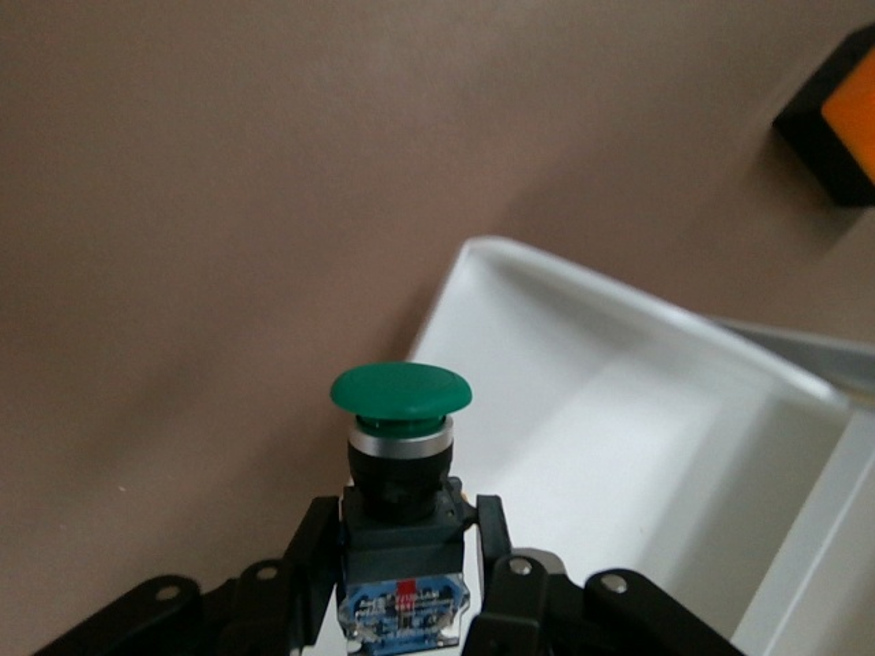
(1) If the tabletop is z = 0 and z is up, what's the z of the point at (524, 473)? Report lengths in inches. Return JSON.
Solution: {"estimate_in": 3.4}
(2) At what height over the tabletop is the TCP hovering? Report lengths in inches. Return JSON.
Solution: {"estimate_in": 5.2}
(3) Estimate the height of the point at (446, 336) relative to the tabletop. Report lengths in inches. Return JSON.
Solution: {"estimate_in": 3.5}
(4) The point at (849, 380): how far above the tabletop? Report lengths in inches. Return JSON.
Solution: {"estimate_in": 5.7}
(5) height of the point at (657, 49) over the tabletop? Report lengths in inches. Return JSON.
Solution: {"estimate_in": 0.0}
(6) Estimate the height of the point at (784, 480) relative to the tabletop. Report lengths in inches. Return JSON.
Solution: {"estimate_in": 4.9}
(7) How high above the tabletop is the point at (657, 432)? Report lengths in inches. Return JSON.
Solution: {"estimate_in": 3.3}
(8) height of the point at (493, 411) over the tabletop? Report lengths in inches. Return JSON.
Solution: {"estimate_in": 3.4}
